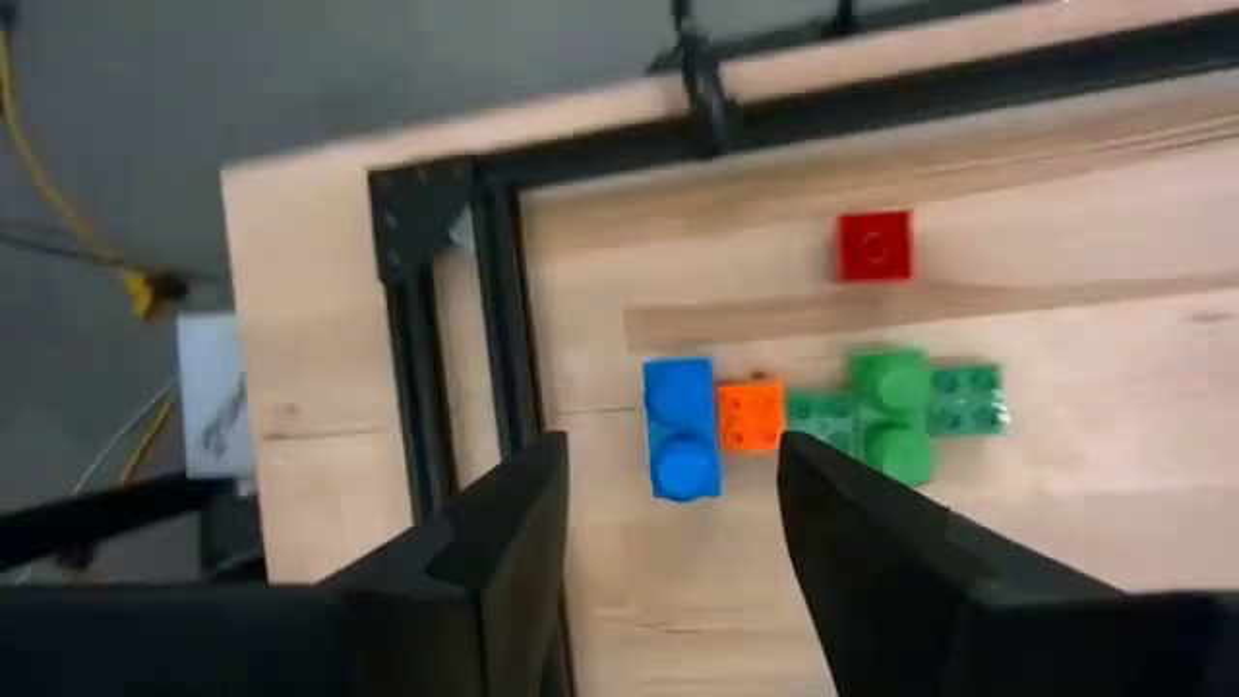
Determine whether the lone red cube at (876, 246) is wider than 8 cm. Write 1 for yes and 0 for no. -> 0
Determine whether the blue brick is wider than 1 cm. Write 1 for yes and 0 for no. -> 1
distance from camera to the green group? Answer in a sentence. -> The depth is 27.8 cm.
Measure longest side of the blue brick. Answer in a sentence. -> It's 6.3 cm long.
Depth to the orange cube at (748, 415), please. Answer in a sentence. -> The orange cube at (748, 415) sits about 30.6 cm away.
